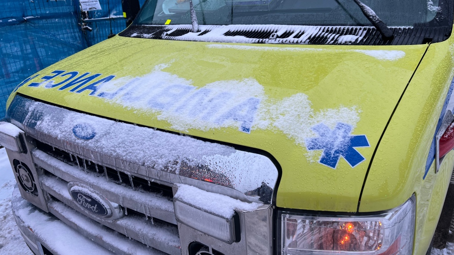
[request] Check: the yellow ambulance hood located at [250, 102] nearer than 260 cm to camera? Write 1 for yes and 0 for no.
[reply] 1
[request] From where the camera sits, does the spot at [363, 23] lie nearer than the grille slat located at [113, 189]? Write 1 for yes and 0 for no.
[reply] 0
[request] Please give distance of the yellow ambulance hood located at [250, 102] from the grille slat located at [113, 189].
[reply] Somewhere around 589 mm.
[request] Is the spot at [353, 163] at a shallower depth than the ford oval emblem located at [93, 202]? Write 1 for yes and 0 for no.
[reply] 1
